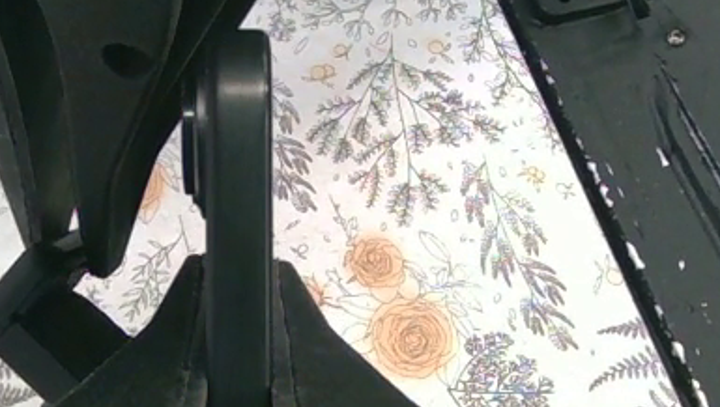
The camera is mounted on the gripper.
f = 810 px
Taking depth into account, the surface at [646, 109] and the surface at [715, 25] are 71 millimeters apart.
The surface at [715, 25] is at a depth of 477 millimeters.
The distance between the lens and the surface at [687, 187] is 435 millimeters.
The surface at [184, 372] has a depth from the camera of 90 millimeters.
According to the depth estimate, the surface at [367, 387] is 89 millimeters from the camera.
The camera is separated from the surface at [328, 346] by 101 millimeters.
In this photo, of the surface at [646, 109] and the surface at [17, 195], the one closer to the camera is the surface at [17, 195].
